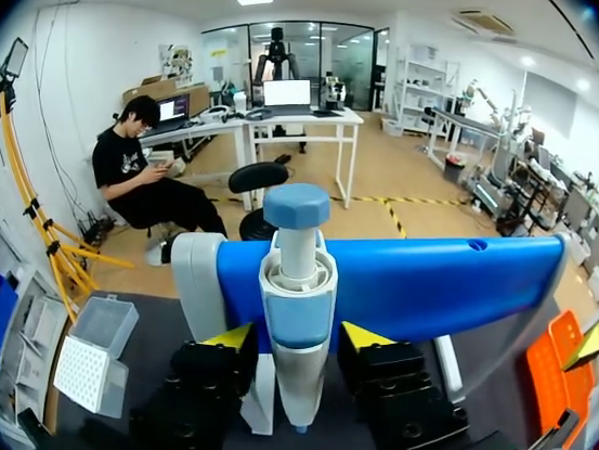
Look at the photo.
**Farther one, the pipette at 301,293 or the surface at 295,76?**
surface at 295,76

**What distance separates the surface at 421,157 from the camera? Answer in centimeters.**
286.5

